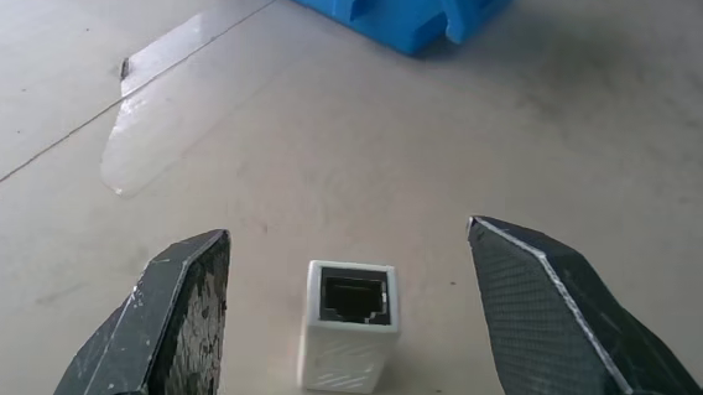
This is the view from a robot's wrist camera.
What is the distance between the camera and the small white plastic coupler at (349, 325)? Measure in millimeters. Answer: 104mm
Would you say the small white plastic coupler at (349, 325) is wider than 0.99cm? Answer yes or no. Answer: yes
